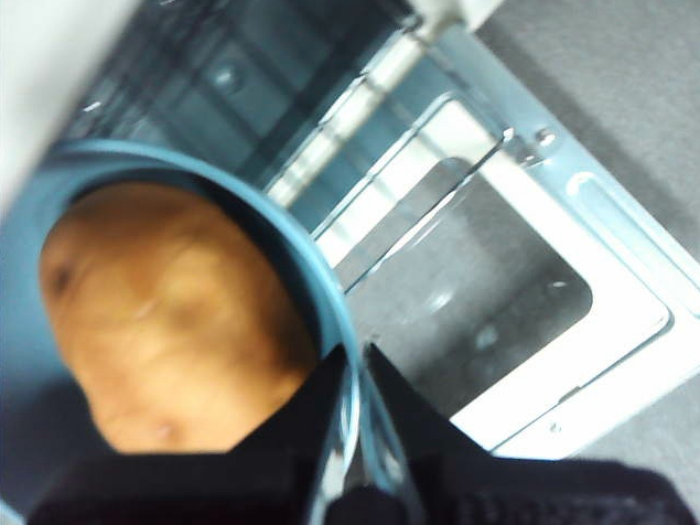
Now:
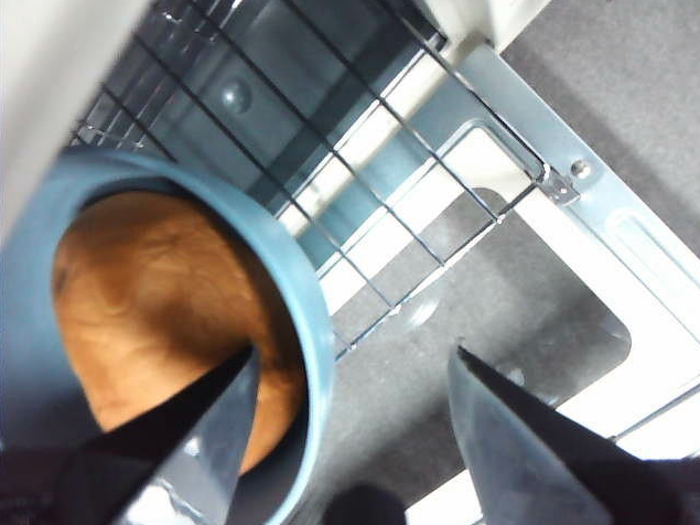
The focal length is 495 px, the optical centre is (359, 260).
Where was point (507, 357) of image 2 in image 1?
[484, 320]
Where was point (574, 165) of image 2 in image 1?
[538, 133]
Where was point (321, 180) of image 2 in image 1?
[308, 154]
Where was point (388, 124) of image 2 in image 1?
[369, 99]
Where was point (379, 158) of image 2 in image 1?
[361, 132]
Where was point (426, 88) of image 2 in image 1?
[404, 64]
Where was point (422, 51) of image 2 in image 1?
[400, 31]
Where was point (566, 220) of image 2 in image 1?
[531, 183]
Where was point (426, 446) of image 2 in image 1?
hidden
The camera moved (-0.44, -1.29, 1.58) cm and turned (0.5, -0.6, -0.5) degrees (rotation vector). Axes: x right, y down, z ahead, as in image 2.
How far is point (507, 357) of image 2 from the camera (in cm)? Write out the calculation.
In image 1: (484, 320)
Lens distortion: small
Without the rotation = (484, 320) rotated by (-0.5, 0.6, 0.5) degrees = (489, 326)
Disparity in y = 326 - 357 = -31 px
Pixels from centre = 326 - 260 = 66 px
Depth = (focal length * move down - pixels from centre * move ahead) / disparity = (495 * (-1.29) - 66 * 1.58) / (-31) = (-638.55 - 104.28) / (-31) = -742.83 / (-31) = 24.0 cm
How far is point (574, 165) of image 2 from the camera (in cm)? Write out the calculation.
In image 1: (538, 133)
Lens distortion: small
Without the rotation = (538, 133) rotated by (-0.5, 0.6, 0.5) degrees = (545, 139)
Disparity in x = 545 - 574 = -29 px
Pixels from centre = 545 - 359 = 186 px
Depth = (focal length * move right - pixels from centre * move ahead) / disparity = (495 * (-0.44) - 186 * 1.58) / (-29) = (-217.8 - 293.88) / (-29) = -511.68 / (-29) = 17.6 cm
